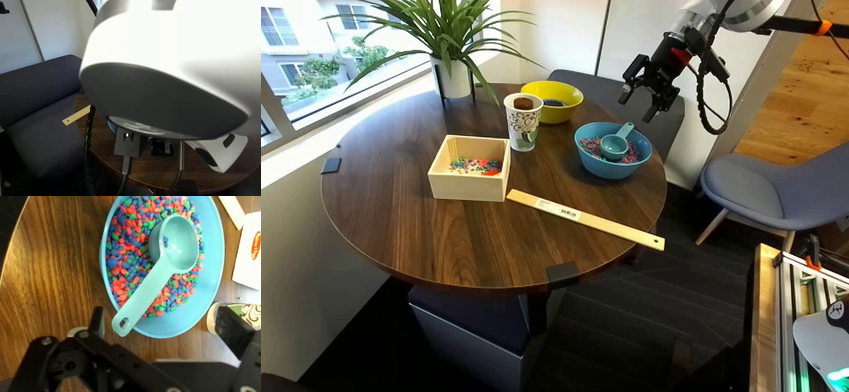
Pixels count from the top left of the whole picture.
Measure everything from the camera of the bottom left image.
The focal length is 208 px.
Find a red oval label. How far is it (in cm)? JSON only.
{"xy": [256, 245], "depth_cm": 37.6}
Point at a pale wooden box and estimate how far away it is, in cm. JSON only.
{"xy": [247, 270], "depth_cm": 38.3}
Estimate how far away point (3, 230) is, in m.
1.07
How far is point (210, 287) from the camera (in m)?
0.27
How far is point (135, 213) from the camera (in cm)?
21.7
